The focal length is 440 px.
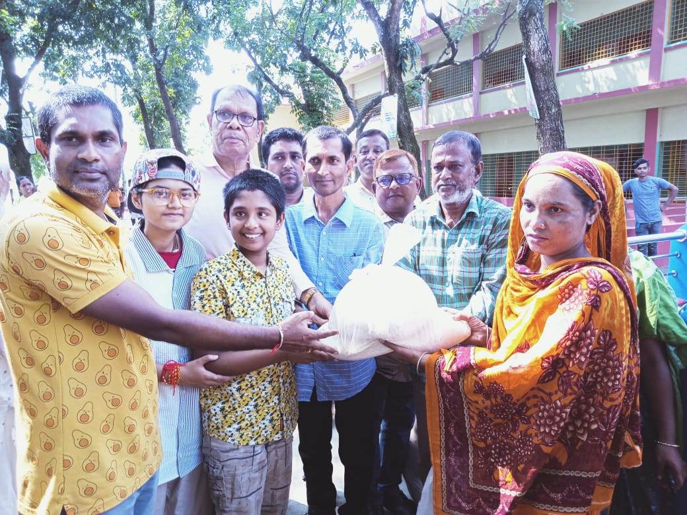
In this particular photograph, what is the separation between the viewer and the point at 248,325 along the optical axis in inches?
73.3

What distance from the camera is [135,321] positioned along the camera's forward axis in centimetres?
152

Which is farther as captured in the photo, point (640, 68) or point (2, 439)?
point (640, 68)

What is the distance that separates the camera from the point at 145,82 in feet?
42.9

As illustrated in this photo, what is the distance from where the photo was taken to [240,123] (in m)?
2.86

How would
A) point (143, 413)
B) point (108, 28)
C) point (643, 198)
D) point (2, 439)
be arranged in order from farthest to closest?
1. point (108, 28)
2. point (643, 198)
3. point (2, 439)
4. point (143, 413)

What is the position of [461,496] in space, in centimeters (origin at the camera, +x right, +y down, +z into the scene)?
(51, 104, 191)

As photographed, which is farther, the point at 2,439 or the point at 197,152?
the point at 197,152

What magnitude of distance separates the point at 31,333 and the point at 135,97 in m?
15.4

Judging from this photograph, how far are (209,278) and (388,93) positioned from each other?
879 centimetres

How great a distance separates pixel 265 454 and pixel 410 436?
1690mm

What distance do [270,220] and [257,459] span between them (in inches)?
45.7

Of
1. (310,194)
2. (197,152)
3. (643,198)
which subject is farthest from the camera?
(197,152)

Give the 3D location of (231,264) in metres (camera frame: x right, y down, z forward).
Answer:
(-0.55, 0.03, 2.15)

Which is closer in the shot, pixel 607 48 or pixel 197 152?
pixel 607 48

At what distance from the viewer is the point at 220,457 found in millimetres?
2066

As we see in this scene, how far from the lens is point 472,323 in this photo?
6.97ft

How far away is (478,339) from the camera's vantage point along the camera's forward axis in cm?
213

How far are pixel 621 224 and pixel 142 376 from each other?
76.3 inches

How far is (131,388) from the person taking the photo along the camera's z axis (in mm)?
1600

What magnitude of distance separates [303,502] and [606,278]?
2.55 metres

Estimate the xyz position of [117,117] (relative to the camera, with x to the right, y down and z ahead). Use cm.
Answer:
(-85, -53, 167)

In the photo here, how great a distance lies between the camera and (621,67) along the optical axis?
11.5 meters
